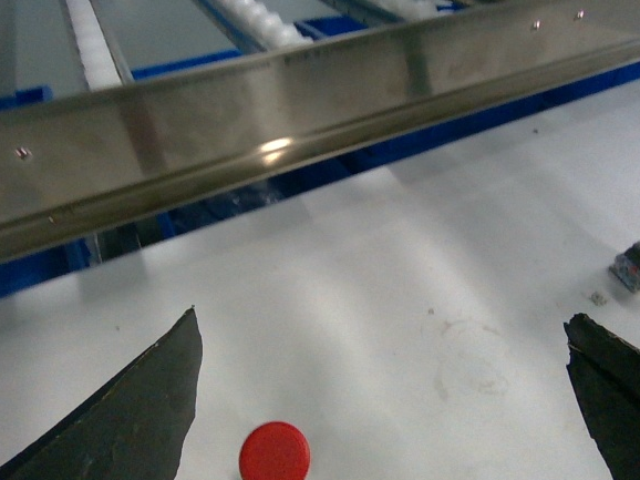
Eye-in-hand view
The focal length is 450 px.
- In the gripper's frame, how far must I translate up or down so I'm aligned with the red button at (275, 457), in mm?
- 150 mm down
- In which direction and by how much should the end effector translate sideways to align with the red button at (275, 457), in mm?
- 44 mm left
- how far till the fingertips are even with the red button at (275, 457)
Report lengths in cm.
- about 6.8 cm
